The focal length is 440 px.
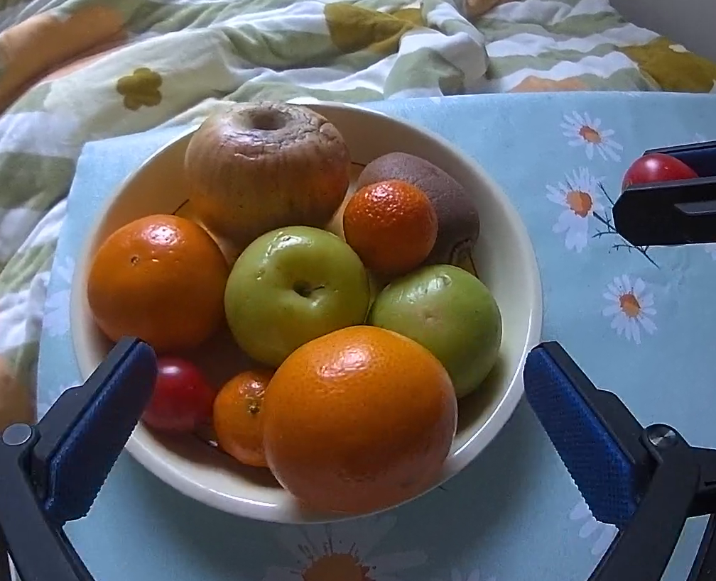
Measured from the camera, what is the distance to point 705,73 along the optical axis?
50.2 cm

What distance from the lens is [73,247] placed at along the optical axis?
20.3cm

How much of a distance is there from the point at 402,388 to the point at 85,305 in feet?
0.429

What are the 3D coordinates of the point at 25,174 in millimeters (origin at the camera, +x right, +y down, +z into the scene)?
(-418, -126, 418)

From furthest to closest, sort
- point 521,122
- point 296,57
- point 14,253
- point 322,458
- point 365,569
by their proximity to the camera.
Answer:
point 296,57, point 14,253, point 521,122, point 365,569, point 322,458

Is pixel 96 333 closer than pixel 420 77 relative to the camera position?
Yes

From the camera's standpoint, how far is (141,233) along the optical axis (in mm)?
150

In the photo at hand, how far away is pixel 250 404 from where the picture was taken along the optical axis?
14.1 cm

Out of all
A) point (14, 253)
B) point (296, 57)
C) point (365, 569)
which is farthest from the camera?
point (296, 57)

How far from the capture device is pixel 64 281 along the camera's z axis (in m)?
0.193

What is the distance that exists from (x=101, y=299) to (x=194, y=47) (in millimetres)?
528

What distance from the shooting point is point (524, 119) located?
0.278 meters

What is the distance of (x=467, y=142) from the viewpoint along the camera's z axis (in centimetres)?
26.1

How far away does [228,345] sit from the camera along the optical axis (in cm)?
16.2

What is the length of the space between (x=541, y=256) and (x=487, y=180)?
57mm

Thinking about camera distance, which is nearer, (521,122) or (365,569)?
(365,569)

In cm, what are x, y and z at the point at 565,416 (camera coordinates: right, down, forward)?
(4.9, 3.1, 9.3)

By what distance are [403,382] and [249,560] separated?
0.351 feet

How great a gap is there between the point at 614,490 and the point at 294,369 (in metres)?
0.080

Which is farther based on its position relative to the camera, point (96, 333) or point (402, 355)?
point (96, 333)

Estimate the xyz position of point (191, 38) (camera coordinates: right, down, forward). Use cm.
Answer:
(-24.1, -35.5, 51.9)

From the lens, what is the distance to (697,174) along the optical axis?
0.378ft

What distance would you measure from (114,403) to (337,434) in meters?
0.053
